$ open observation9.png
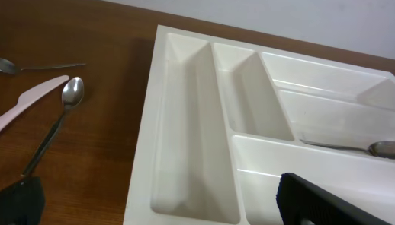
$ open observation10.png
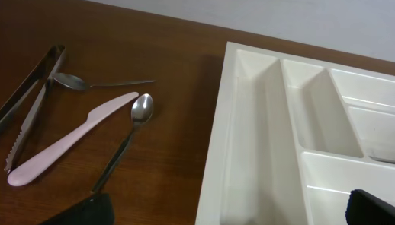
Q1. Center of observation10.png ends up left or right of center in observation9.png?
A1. Left

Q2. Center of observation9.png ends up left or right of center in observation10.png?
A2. Right

